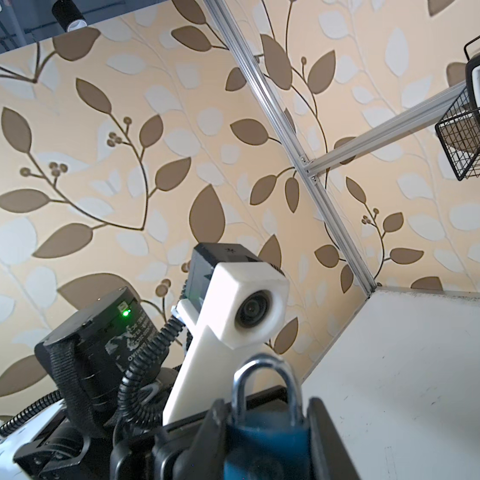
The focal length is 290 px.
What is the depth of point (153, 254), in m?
0.679
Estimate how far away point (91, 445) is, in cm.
19.2
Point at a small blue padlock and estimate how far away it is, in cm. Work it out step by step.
Location: (268, 438)
Opposite edges: (227, 434), (309, 434)
Apparent span = 309 − 227 = 82 px
Real span ≈ 2.2 cm
Distance from the camera = focal length × real span / apparent span = 290 × 2.2 / 82 = 7.8 cm
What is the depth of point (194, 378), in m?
0.149
